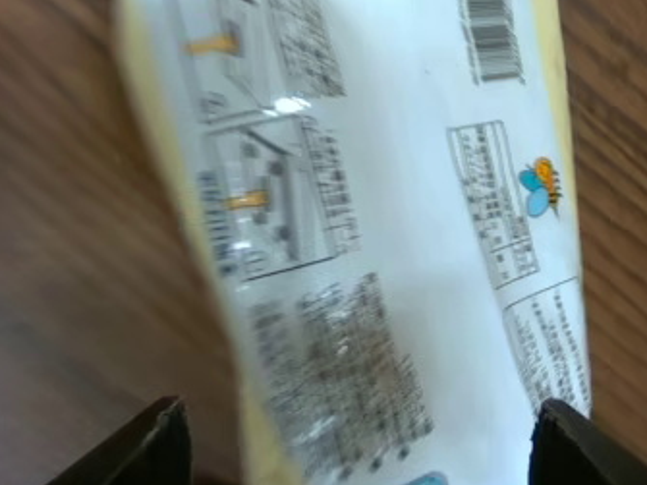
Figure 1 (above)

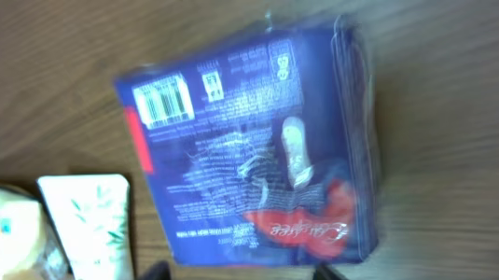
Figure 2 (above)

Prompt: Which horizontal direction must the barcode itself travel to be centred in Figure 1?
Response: left

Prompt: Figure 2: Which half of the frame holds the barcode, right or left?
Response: left

